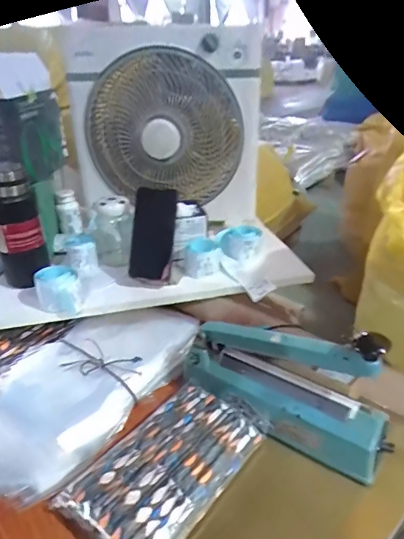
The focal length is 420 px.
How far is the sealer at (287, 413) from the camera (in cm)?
58.9
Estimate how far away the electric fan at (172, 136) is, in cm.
90.0
